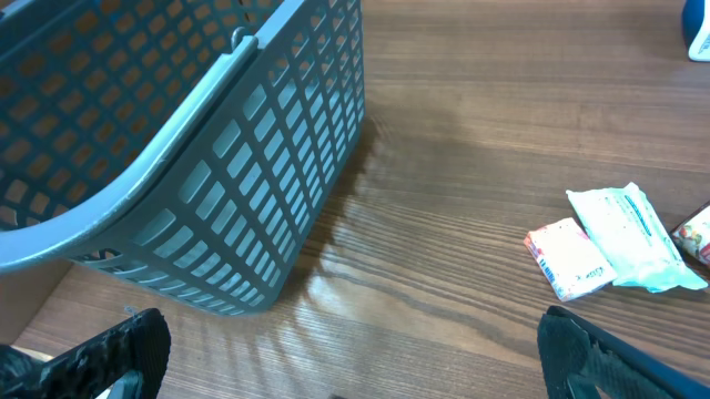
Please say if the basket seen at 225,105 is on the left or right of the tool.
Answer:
Left.
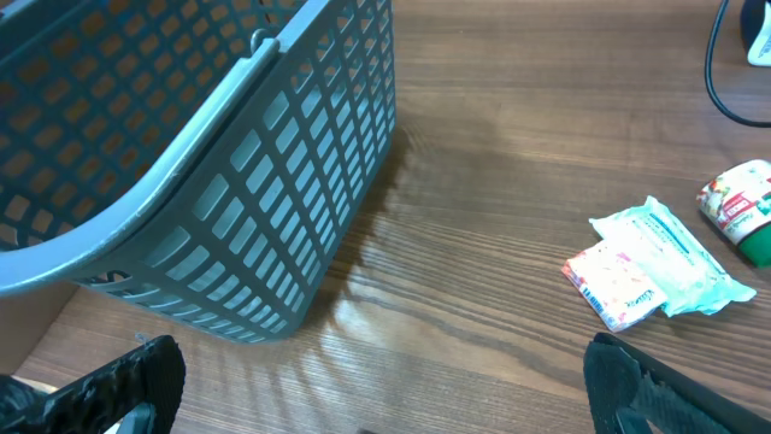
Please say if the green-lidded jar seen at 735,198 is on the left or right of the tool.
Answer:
Right.
